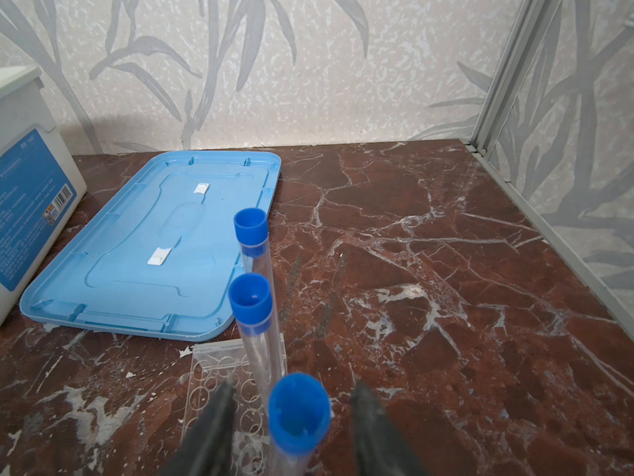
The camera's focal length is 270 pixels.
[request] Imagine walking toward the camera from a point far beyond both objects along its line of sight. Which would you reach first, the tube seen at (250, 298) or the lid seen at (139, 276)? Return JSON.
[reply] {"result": "the lid"}
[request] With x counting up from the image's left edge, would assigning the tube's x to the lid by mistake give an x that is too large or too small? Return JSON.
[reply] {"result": "too large"}
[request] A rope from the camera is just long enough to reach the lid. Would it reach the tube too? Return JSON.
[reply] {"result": "yes"}
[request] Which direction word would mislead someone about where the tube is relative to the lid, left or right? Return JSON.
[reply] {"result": "left"}
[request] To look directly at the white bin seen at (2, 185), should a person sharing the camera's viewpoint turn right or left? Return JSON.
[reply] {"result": "left"}
